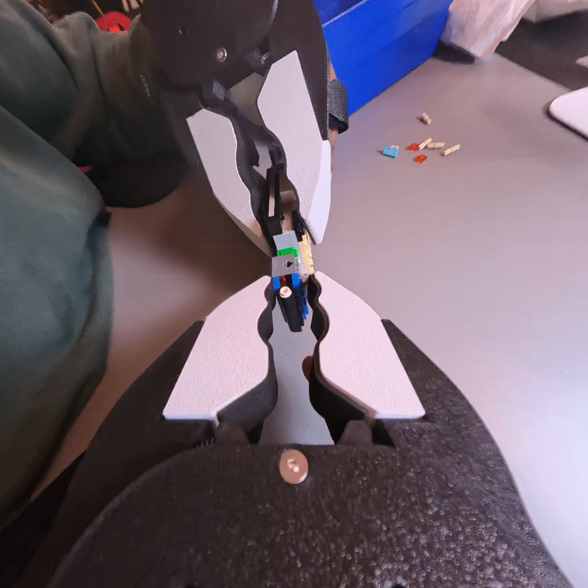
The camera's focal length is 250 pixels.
1. please estimate depth for the spot at x=403, y=49
About 12.5 inches
2. Guess how far the spot at x=561, y=169 is from the lens.
About 8.6 inches
3. Is it the case that the spot at x=548, y=328 is closer to the camera than the spot at x=100, y=109? (Y/N)
Y
4. How far does the spot at x=364, y=305 lie from the point of view of this shot?
About 4.1 inches
